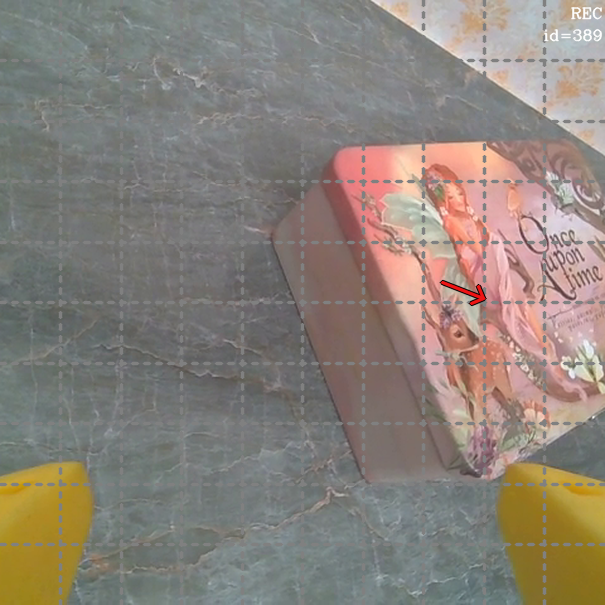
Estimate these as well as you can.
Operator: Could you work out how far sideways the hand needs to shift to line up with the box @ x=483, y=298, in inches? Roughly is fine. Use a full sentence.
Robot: For the fingers to line up with the box @ x=483, y=298, the hand should shift 4 in to the right.
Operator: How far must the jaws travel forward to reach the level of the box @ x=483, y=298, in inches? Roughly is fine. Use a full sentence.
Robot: Only counting the approach direction, the box @ x=483, y=298 is forward of the fingertip plane by 7 in.
